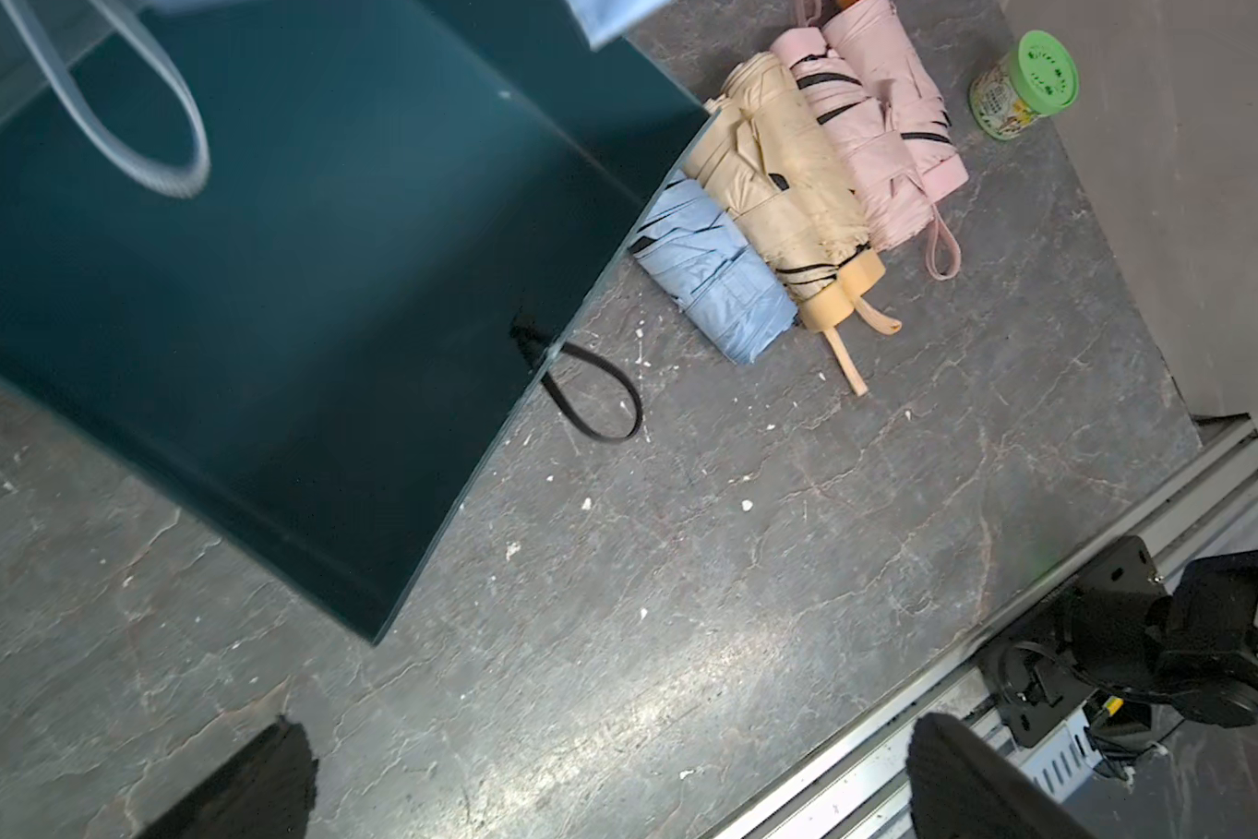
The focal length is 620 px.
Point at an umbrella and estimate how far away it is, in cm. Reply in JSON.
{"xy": [688, 244], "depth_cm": 39.8}
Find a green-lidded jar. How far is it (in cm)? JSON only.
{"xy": [1027, 86], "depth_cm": 51.7}
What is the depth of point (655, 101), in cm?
22.3
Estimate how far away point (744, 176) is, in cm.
40.7
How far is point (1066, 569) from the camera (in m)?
0.503
